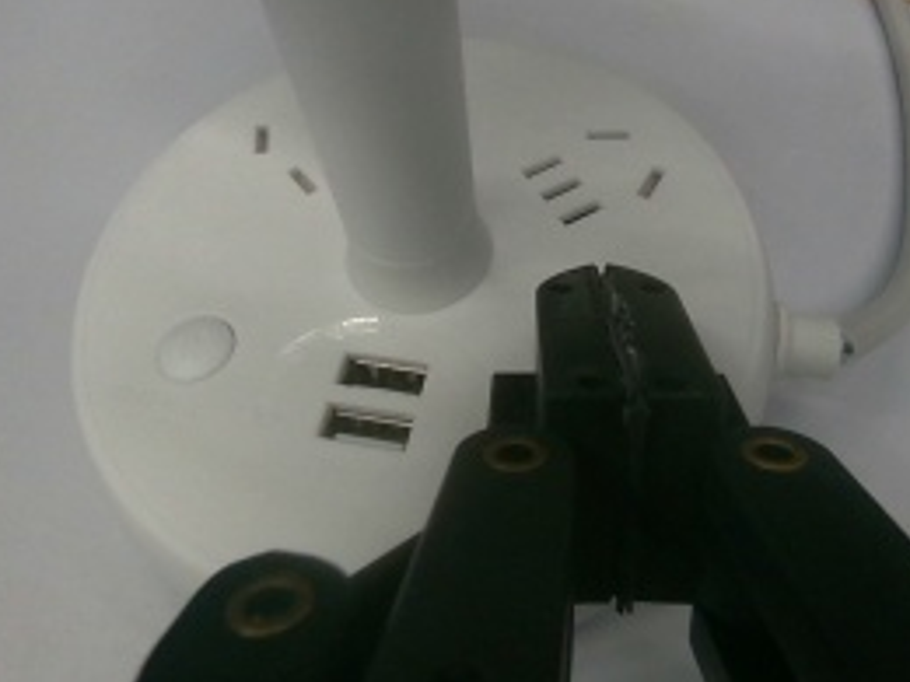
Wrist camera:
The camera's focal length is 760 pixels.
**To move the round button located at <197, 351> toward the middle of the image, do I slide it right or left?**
Right.

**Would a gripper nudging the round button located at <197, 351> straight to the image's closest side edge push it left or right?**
Left.

